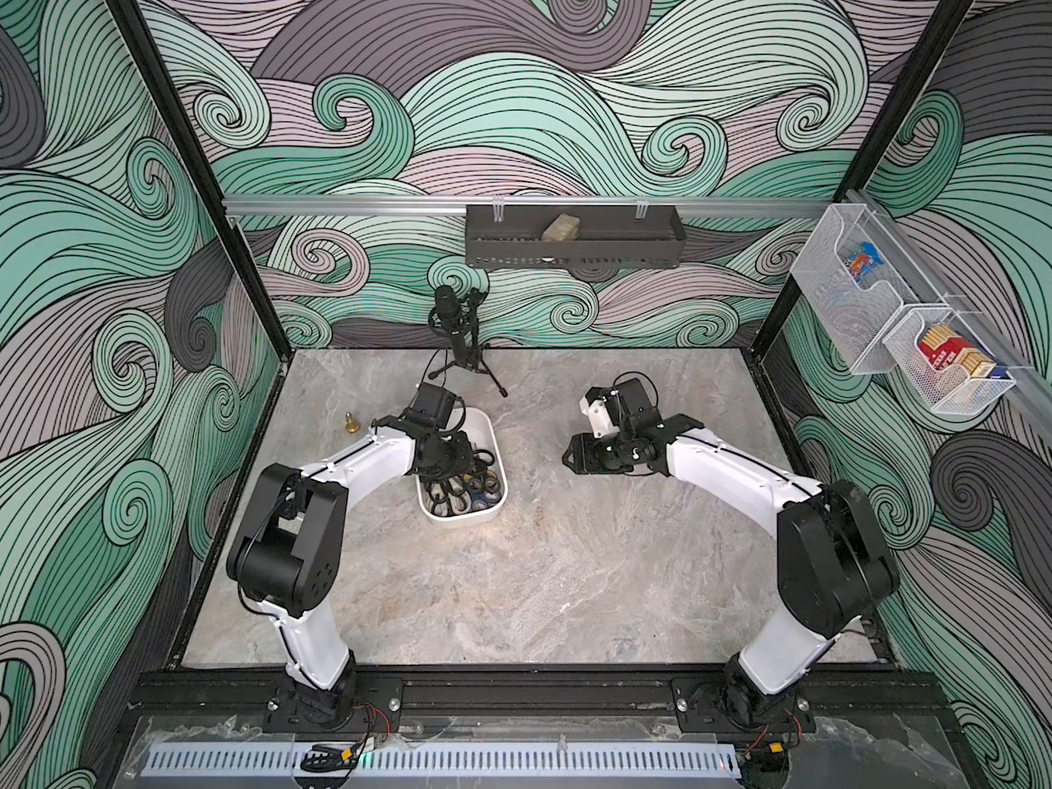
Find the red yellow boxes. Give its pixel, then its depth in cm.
(942, 346), 67.6 cm
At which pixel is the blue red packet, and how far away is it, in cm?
(866, 257), 85.0 cm
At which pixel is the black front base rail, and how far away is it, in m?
(539, 697), 0.772 m
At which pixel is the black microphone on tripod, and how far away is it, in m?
(455, 312), 0.982 m
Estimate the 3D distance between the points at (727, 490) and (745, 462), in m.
0.04
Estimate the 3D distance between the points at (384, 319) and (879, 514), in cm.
109.5
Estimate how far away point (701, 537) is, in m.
0.93
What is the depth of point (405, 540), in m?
0.92
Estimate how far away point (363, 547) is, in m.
0.92
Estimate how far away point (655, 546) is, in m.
0.92
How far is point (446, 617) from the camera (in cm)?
83.6
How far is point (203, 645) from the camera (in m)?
0.81
